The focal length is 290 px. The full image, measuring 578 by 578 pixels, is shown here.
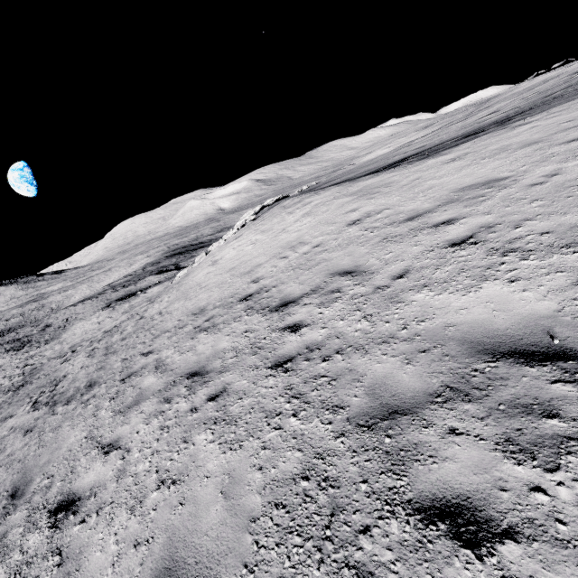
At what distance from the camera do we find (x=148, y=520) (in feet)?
11.5

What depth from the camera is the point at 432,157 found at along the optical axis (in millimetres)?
11164

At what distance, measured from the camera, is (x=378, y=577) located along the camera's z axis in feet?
6.88

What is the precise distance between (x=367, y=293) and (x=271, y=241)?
7.75 metres

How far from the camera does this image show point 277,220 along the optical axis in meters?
14.8

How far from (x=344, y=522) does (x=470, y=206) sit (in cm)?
682

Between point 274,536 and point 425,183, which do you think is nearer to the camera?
point 274,536

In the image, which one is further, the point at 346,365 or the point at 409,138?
the point at 409,138

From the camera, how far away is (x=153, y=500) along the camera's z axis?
3.74 meters

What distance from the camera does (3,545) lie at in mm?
4477

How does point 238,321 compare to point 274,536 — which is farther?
point 238,321

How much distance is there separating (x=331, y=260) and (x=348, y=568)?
6444 mm

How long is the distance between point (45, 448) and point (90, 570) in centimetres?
525

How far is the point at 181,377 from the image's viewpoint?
21.4ft

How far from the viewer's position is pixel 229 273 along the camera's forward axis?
12281 mm

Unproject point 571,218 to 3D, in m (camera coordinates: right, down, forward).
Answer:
(4.57, -1.15, 4.68)

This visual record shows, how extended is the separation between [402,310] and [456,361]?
144 centimetres

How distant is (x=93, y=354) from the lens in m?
14.4

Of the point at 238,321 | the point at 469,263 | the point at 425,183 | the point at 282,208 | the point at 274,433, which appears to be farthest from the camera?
the point at 282,208

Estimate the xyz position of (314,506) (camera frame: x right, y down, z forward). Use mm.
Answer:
(243, 2052, 2730)

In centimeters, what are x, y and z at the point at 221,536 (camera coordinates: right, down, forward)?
(-67, 246, 288)

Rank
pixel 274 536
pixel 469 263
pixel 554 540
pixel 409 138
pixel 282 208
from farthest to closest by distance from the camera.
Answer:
pixel 409 138
pixel 282 208
pixel 469 263
pixel 274 536
pixel 554 540

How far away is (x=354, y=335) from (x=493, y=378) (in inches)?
83.0
